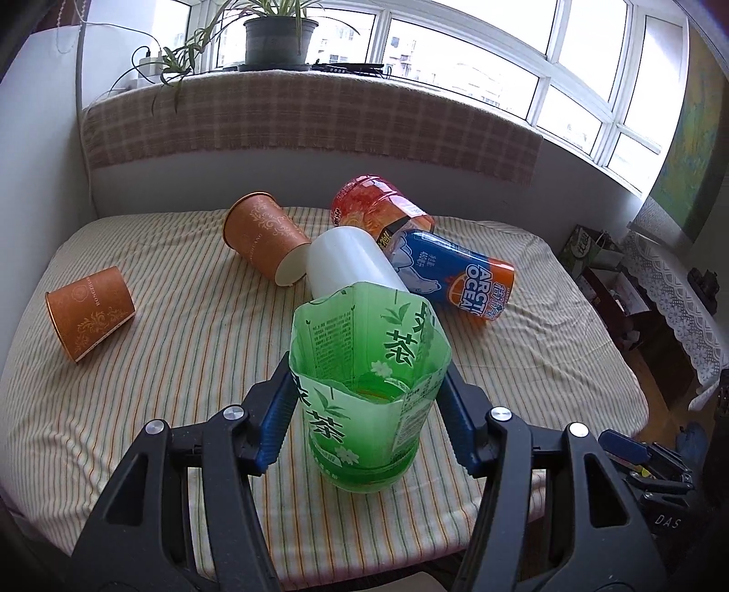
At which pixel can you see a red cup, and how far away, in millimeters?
[377,210], 272 millimeters

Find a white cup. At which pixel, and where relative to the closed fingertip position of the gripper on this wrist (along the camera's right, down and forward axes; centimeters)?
[351, 264], offset (-1.1, -5.2, 7.4)

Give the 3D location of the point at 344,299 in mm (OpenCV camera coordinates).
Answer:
(-9, 4, 114)

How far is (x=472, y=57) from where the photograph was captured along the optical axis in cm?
88.3

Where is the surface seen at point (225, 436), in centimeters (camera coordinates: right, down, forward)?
(-3.9, 4.1, 6.2)

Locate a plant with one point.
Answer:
(273,32)

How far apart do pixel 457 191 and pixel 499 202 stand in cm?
11.6

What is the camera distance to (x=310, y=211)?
37.6 centimetres

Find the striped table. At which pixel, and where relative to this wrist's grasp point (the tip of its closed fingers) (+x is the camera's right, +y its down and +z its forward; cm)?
(191, 345), offset (-14.7, 1.4, 7.0)

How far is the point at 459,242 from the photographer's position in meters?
0.389

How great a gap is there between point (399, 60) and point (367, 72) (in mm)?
480

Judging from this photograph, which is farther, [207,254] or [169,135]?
[169,135]

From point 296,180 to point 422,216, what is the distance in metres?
0.274

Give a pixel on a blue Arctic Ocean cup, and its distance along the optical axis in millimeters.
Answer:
(455,273), 250 millimeters

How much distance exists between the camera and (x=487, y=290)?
0.247 m

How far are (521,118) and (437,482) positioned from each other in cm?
159.4

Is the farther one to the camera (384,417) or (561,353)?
(561,353)

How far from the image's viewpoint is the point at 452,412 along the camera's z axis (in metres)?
0.084

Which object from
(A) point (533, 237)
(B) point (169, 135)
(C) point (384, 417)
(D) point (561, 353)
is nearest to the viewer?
(C) point (384, 417)

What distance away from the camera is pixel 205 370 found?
0.619 feet

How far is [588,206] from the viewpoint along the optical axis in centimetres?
59.7

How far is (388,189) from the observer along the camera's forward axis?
29.1cm

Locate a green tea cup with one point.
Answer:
(364, 401)
